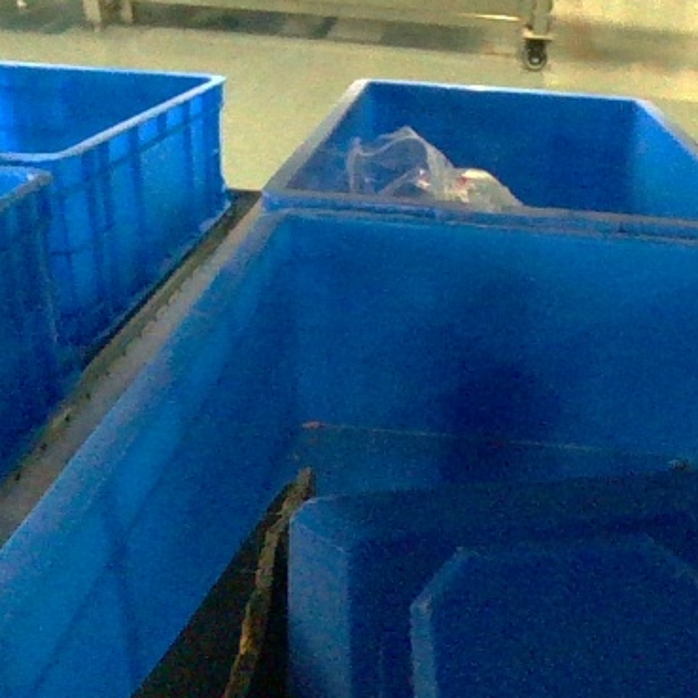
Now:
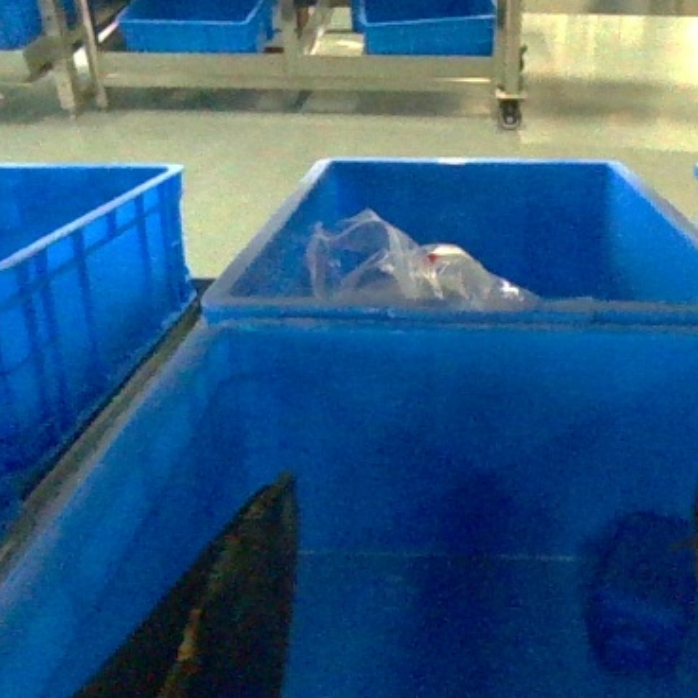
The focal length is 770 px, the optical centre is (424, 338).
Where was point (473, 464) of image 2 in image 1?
[500, 355]
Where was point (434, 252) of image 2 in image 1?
[464, 175]
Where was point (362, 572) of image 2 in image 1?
[393, 446]
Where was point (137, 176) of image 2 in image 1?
[180, 84]
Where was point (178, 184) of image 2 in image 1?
[220, 95]
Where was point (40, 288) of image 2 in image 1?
[102, 178]
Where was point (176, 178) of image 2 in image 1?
[218, 89]
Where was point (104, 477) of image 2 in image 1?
[198, 320]
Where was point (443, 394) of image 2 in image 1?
[478, 289]
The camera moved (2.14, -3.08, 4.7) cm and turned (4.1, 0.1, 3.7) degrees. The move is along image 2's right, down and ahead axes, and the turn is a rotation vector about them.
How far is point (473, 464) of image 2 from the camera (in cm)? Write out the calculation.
Same point in image 1: (500, 355)
Lens distortion: small
Without the rotation = (500, 355) rotated by (-4.1, -0.1, -3.7) degrees = (502, 405)
Disparity in y = 405 − 464 = -59 px
Pixels from centre = 405 − 338 = 67 px
Depth = (focal length × move down − pixels from centre × move ahead) / disparity = (770 × (-3.08) − 67 × 4.7) / (-59) = (-2371.6 − 314.9) / (-59) = -2686.5 / (-59) = 45.5 cm
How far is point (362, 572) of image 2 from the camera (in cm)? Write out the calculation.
Same point in image 1: (393, 446)
Lens distortion: small
Without the rotation = (393, 446) rotated by (-4.1, -0.1, -3.7) degrees = (400, 505)
Disparity in y = 505 − 572 = -67 px
Pixels from centre = 505 − 338 = 167 px
Depth = (focal length × move down − pixels from centre × move ahead) / disparity = (770 × (-3.08) − 167 × 4.7) / (-67) = (-2371.6 − 784.9) / (-67) = -3156.5 / (-67) = 47.1 cm
